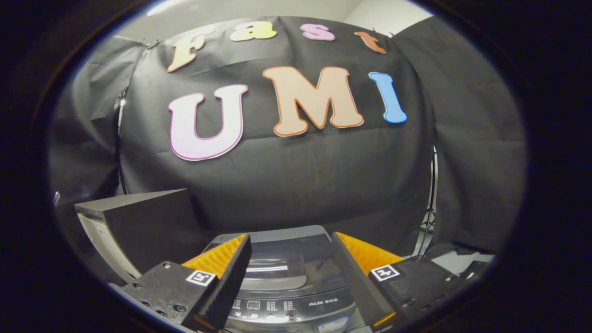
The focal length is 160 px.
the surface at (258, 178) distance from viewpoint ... 43.7 cm
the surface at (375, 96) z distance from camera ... 45.7 cm
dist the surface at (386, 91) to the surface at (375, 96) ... 7.1 cm
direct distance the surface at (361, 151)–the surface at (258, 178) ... 30.9 cm
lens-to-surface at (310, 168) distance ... 45.0 cm
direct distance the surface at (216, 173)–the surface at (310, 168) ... 26.6 cm
